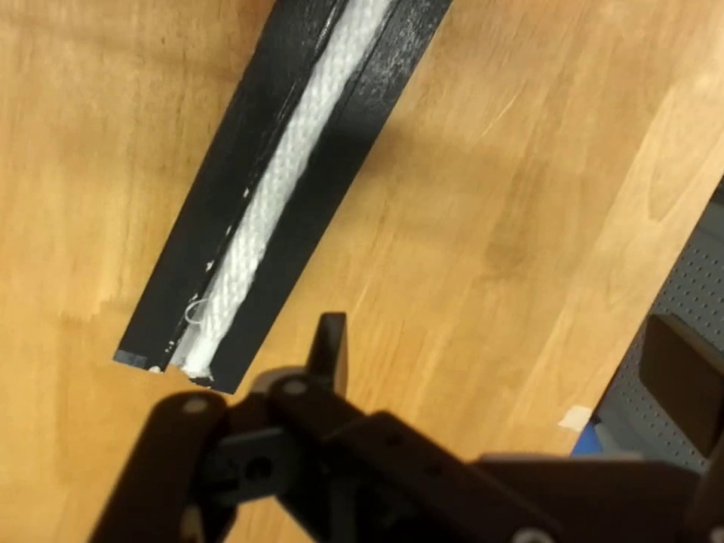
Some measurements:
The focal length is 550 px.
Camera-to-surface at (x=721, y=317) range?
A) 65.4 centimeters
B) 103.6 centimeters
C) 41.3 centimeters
B)

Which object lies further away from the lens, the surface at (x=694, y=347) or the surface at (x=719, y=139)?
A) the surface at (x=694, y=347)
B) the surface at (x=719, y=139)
B)

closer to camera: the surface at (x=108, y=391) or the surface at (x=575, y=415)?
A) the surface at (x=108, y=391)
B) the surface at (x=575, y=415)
A)

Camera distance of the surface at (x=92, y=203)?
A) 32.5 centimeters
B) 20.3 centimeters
A)

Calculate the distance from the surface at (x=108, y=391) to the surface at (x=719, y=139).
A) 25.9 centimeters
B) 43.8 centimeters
B)

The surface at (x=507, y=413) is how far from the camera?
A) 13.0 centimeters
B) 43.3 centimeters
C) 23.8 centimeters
B)

